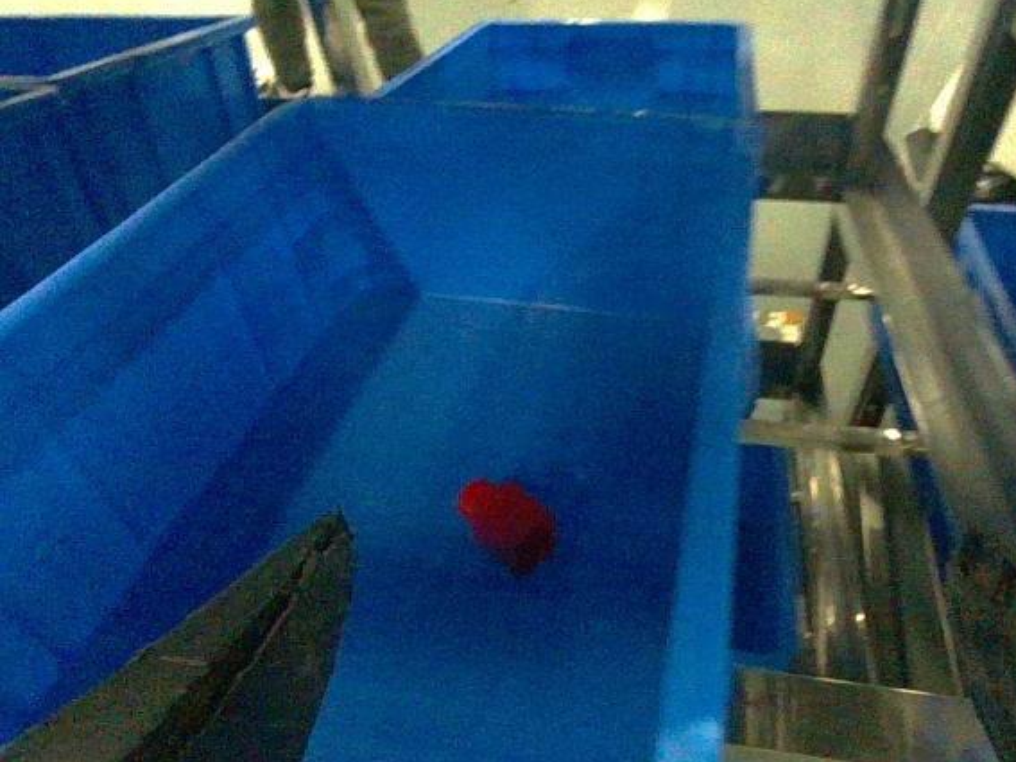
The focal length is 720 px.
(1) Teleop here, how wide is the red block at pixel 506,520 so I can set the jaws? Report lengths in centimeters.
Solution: About 3.9 centimeters.
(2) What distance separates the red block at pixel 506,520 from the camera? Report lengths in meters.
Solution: About 0.392 meters.
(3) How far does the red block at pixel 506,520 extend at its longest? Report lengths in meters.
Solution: About 0.060 meters.
